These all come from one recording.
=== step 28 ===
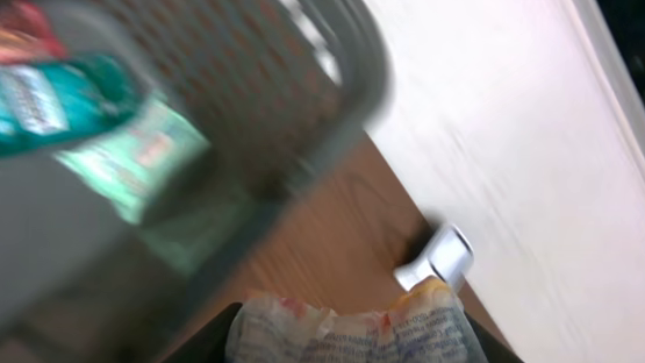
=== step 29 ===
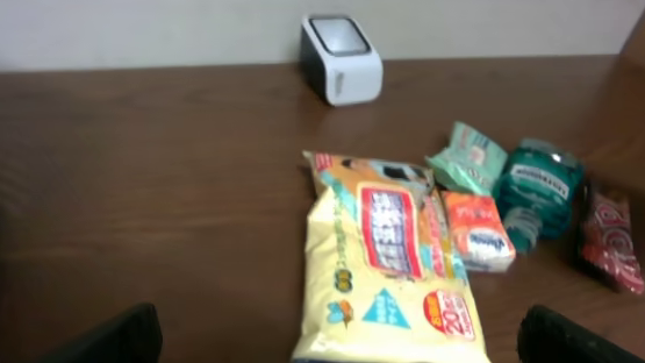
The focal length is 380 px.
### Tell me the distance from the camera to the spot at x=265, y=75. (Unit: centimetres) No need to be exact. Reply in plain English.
57 cm or so.

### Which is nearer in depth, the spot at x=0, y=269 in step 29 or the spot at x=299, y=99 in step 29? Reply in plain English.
The closer one is the spot at x=0, y=269 in step 29.

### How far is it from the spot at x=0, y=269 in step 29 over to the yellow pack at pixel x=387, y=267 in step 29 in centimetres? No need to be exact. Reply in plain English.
I get 27 cm.

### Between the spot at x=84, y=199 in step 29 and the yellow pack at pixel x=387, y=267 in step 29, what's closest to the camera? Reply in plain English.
The yellow pack at pixel x=387, y=267 in step 29 is closer to the camera.

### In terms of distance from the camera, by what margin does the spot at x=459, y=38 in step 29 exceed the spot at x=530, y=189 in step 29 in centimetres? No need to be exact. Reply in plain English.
The spot at x=459, y=38 in step 29 is 36 cm farther back.

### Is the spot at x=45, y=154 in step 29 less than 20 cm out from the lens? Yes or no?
No.

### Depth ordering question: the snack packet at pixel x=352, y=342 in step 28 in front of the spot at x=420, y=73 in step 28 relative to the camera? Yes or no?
Yes.

